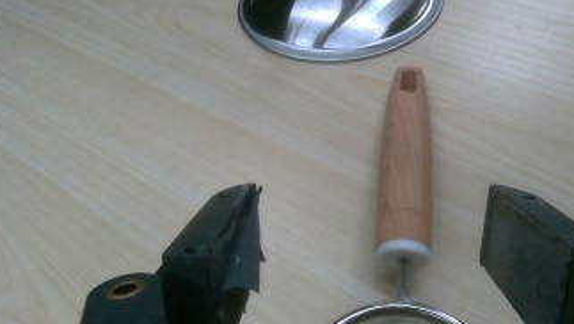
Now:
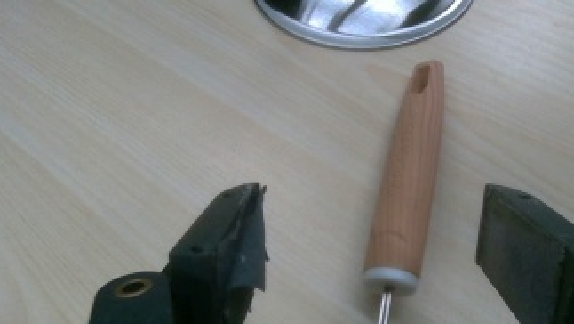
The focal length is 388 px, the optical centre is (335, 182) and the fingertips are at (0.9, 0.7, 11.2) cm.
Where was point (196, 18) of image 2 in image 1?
[191, 48]
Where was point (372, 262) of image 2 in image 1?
[385, 237]
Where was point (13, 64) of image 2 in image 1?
[27, 101]
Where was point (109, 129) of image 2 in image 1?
[116, 148]
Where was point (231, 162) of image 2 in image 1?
[230, 168]
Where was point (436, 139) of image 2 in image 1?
[428, 133]
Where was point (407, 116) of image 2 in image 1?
[404, 113]
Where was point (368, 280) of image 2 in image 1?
[382, 253]
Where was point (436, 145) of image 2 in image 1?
[428, 137]
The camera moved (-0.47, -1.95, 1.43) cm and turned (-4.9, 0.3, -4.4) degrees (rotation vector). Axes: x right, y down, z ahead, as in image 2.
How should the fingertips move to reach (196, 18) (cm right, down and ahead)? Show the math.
Match in image 1: (191, 48)
Lens distortion: small
With the camera's turn undone = (191, 48) rotated by (4.9, -0.3, 4.4) degrees = (196, -2)
Parallax in y = -2 - 18 = -20 px
Pixels from centre = -2 - 182 = -184 px
Depth = (focal length * move down - pixels from centre * move ahead) / parallax = (388 * (-1.95) - (-184) * 1.43) / (-20) = (-756.6 - (-263.12)) / (-20) = -493.48 / (-20) = 24.7 cm
Right of the camera = (x - centre x) * depth / focal length = (196 - 335) * 24.7 / 388 = -8.8 cm
Down from the camera = (y - centre y) * depth / focal length = (18 - 182) * 24.7 / 388 = -10.4 cm
Offset = (right, down, depth) - fingertips = (-8.8, -10.4, 24.7) - (0.9, 0.7, 11.2) = (-9.7, -11.1, 13.5) cm
Between the fingers? no
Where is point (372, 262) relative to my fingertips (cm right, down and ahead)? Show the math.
Match in image 1: (385, 237)
Lens distortion: small
With the camera's turn undone = (385, 237) rotated by (4.9, -0.3, 4.4) degrees = (379, 207)
Parallax in y = 207 - 262 = -55 px
Pixels from centre = 207 - 182 = 25 px
Depth = (focal length * move down - pixels from centre * move ahead) / parallax = (388 * (-1.95) - 25 * 1.43) / (-55) = (-756.6 - 35.75) / (-55) = -792.35 / (-55) = 14.4 cm
Right of the camera = (x - centre x) * depth / focal length = (372 - 335) * 14.4 / 388 = 1.4 cm
Down from the camera = (y - centre y) * depth / focal length = (262 - 182) * 14.4 / 388 = 3.0 cm
Offset = (right, down, depth) - fingertips = (1.4, 3.0, 14.4) - (0.9, 0.7, 11.2) = (0.5, 2.3, 3.2) cm
Between the fingers? no
